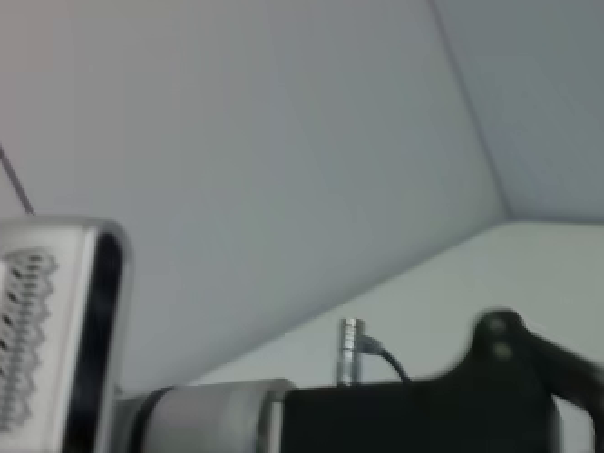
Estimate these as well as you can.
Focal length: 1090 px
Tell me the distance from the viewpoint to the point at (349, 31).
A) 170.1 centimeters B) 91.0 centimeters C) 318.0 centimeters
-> B
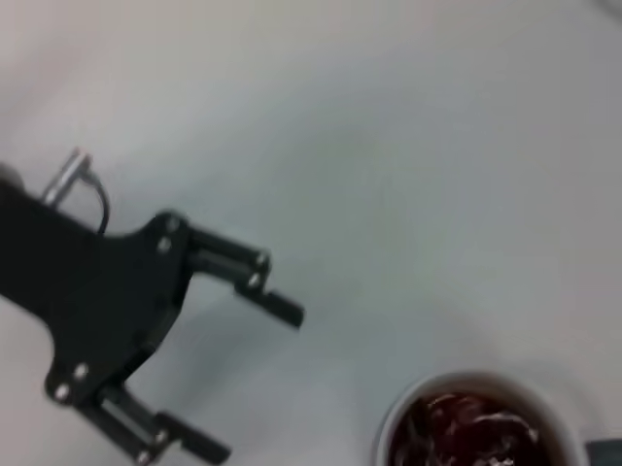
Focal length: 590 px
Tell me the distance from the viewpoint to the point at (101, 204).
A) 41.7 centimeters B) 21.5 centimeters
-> A
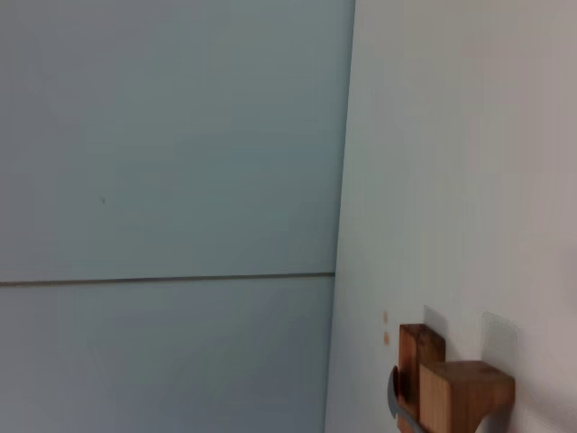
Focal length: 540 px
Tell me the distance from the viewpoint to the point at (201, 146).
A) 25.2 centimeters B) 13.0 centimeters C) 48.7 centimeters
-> C
